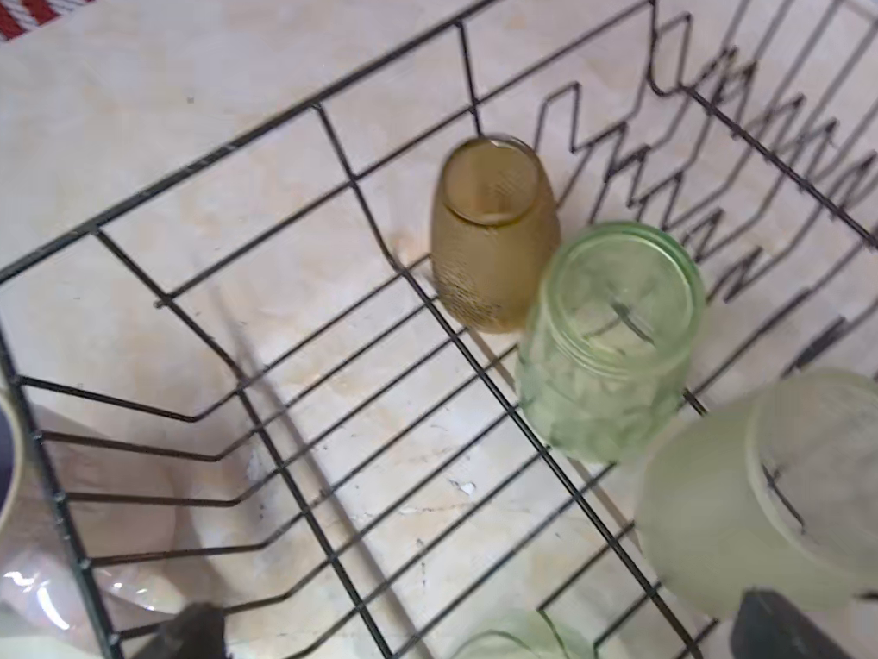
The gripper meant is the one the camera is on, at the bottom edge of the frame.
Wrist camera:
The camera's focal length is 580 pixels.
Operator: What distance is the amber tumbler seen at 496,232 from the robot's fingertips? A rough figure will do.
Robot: roughly 18cm
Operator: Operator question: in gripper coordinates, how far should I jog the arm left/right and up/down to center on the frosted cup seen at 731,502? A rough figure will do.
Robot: right by 8cm, then down by 4cm
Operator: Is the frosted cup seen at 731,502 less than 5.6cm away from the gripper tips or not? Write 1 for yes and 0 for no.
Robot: 0
